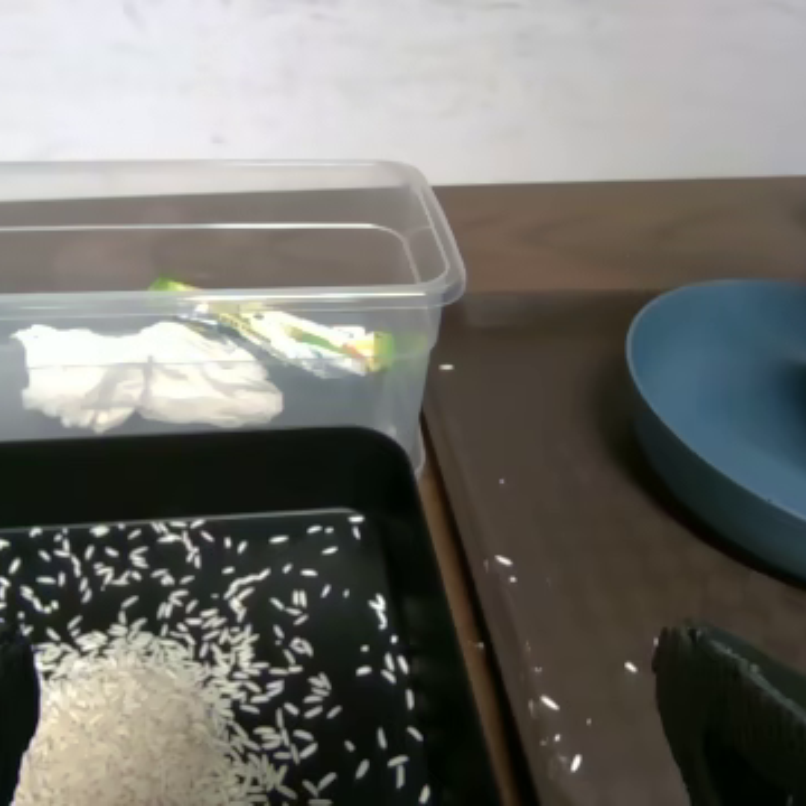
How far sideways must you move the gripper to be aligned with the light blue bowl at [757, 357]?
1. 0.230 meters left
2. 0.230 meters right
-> 2
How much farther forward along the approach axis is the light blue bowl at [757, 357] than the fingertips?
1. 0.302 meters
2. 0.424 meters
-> 1
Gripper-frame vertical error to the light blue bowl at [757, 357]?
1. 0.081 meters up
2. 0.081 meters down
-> 2
